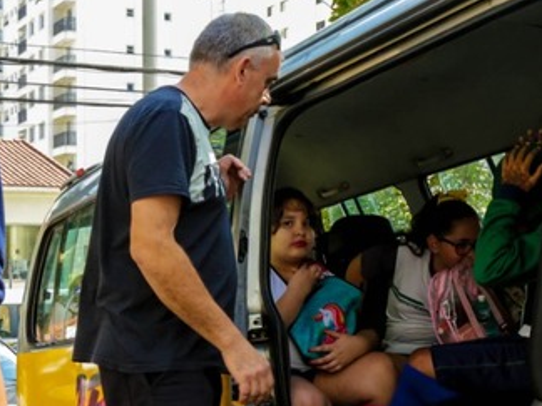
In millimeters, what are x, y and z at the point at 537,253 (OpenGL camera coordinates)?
(1033, -198, -4436)

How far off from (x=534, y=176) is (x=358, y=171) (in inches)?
59.5

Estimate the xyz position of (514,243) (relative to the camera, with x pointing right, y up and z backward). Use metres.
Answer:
(0.93, -0.16, -4.36)

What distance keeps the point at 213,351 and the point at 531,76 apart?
2.24 meters

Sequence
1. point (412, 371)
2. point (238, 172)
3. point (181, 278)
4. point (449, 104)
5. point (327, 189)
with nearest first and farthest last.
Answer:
1. point (181, 278)
2. point (238, 172)
3. point (412, 371)
4. point (449, 104)
5. point (327, 189)

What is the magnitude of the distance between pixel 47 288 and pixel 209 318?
244cm

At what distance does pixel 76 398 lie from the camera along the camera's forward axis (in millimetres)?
4392

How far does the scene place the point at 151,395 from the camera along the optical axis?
3.14 meters

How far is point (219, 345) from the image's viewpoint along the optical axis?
10.1 feet

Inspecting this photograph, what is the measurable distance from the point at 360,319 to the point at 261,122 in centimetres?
156

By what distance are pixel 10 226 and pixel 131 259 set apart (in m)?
40.0

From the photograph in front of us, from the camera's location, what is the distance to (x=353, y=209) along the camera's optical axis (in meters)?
5.96

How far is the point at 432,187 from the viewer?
5.84 metres

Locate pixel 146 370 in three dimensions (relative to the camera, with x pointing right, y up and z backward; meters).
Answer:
(-0.35, -0.47, -3.13)

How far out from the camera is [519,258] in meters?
4.36

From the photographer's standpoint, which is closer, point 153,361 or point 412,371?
point 153,361

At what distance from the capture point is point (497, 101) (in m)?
5.04

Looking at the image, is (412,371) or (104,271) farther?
(412,371)

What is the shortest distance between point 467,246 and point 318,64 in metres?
1.73

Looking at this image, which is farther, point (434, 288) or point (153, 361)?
point (434, 288)

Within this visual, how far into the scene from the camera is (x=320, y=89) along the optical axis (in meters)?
3.53

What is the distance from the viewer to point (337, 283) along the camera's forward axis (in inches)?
174

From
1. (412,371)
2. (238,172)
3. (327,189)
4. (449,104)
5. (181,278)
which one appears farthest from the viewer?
(327,189)
